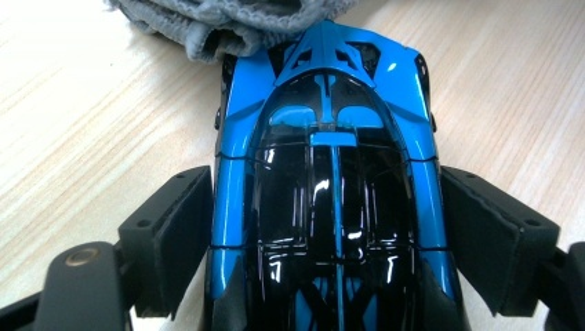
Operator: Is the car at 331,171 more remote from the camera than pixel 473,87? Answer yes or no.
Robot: no
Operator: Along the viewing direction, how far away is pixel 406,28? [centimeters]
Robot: ~13.4 cm
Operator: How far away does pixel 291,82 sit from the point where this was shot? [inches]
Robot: ~3.4 in
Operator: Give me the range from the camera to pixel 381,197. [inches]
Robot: ~2.9 in
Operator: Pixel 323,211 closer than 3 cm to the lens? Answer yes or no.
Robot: no
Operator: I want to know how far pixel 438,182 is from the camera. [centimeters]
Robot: ~8.0 cm
